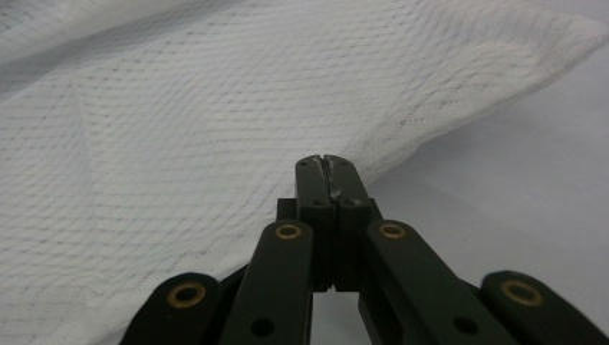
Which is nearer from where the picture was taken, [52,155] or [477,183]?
[477,183]

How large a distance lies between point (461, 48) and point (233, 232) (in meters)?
0.128

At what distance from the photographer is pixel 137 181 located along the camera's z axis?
0.481ft

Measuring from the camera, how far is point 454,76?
127mm

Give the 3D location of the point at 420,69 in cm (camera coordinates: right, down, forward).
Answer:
(5.4, -4.8, 14.5)

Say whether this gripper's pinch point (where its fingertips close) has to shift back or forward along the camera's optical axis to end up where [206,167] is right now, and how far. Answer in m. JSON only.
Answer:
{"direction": "forward", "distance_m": 0.030}

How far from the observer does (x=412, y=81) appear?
143 millimetres

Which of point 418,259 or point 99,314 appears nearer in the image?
point 418,259

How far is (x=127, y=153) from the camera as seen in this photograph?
0.522 ft

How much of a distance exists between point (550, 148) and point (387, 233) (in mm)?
104

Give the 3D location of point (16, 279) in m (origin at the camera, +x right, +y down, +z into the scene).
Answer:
(-0.114, 0.043, 0.123)

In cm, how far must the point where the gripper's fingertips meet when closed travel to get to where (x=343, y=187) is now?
2.7

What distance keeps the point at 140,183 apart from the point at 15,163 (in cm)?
8.1

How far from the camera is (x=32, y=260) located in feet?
0.424

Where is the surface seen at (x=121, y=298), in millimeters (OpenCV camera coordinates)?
(-65, 45, 110)

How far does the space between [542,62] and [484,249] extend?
7.2cm

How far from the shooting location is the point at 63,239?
0.443 feet

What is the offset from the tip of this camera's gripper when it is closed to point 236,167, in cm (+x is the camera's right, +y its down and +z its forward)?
(-3.9, -0.9, 2.7)

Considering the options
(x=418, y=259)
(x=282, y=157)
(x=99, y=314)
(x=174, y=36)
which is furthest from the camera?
(x=174, y=36)

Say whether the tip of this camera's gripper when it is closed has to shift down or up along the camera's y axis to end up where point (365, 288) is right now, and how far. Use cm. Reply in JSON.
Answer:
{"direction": "down", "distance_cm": 2.2}

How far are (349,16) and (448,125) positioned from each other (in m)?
0.091

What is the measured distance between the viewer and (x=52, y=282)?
0.397 ft

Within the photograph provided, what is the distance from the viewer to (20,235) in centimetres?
13.9

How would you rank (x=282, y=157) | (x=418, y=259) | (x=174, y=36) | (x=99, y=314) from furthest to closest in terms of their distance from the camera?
(x=174, y=36)
(x=282, y=157)
(x=99, y=314)
(x=418, y=259)

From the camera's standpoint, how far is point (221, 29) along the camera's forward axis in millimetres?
181

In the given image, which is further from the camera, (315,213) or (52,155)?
(52,155)

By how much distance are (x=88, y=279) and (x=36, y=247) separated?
1.42 inches
